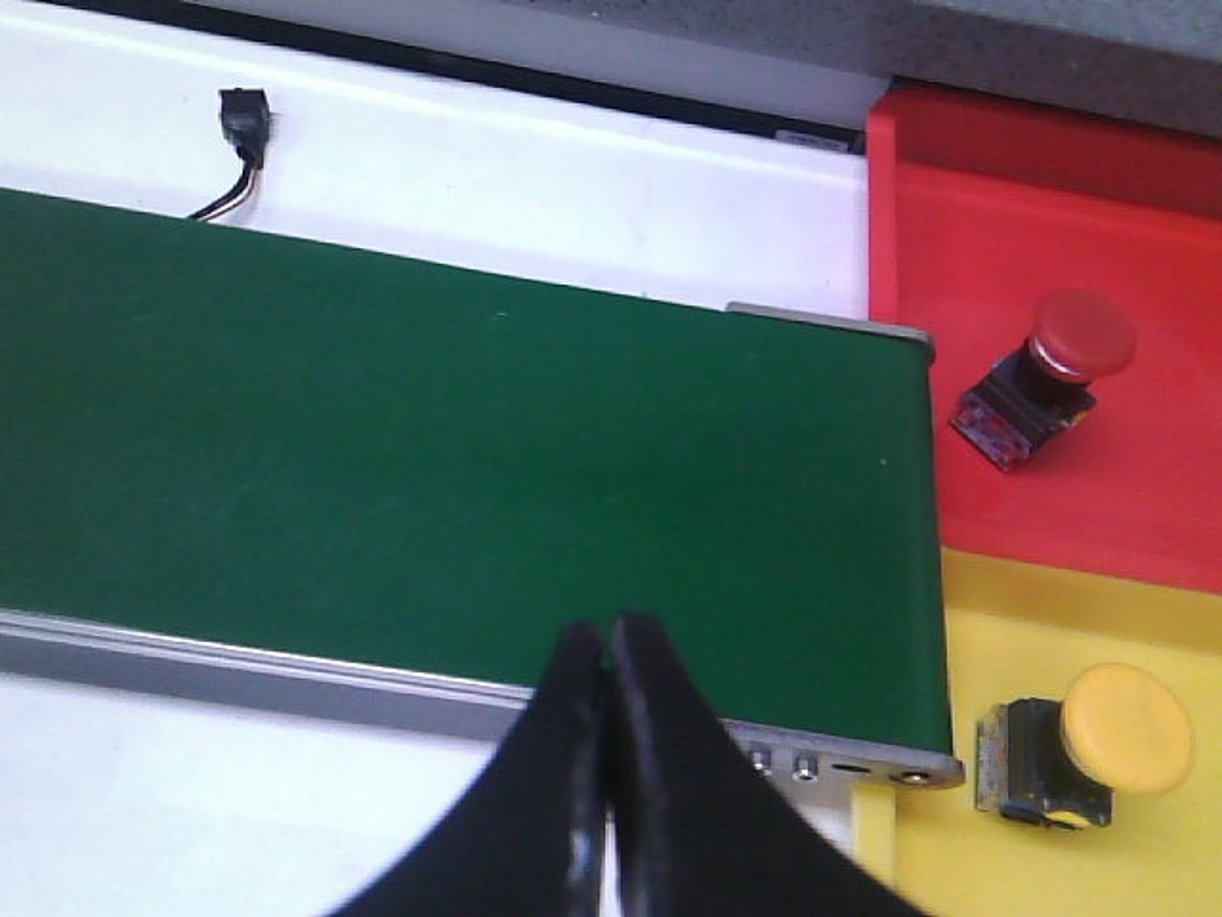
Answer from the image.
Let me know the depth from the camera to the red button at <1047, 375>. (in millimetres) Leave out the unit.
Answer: 357
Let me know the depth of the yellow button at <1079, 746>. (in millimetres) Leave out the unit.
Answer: 274
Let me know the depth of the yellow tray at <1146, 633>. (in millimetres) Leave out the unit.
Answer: 366
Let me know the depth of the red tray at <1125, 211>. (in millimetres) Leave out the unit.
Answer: 492
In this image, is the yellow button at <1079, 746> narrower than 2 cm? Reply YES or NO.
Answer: NO
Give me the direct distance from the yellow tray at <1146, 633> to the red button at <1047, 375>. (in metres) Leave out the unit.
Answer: 0.108
